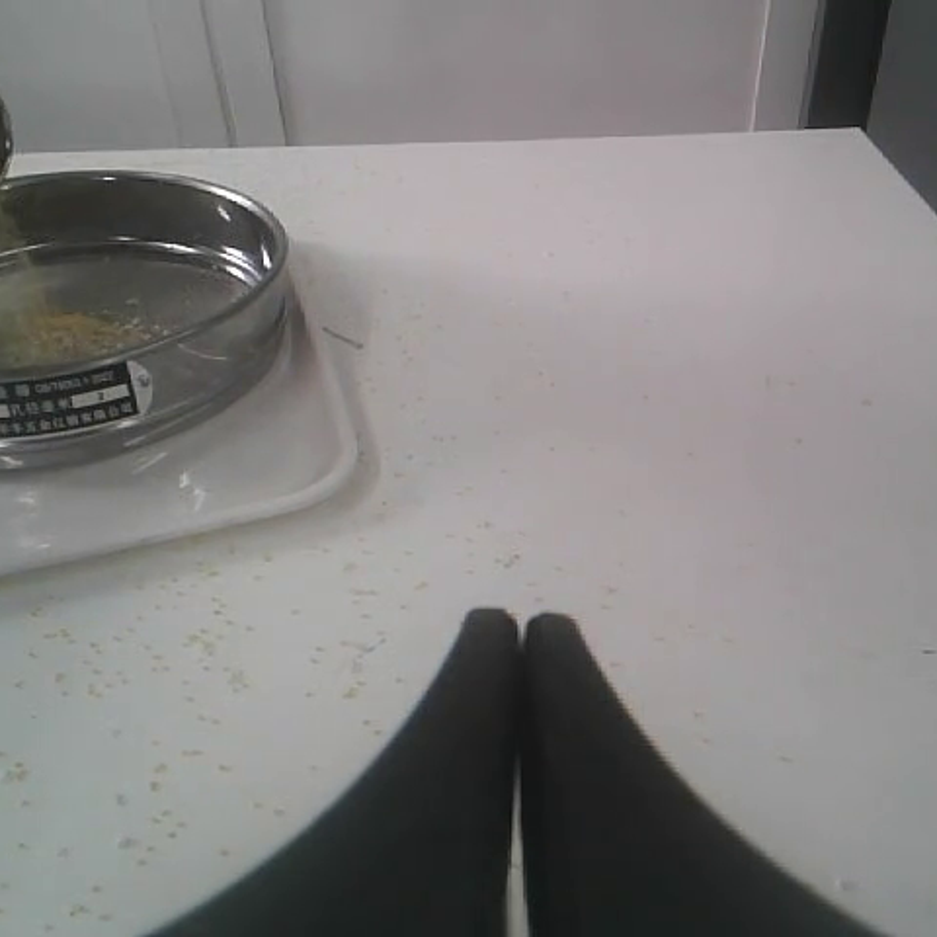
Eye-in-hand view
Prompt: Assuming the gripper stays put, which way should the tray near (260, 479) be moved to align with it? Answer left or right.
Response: right

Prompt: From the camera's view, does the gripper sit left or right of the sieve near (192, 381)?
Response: right

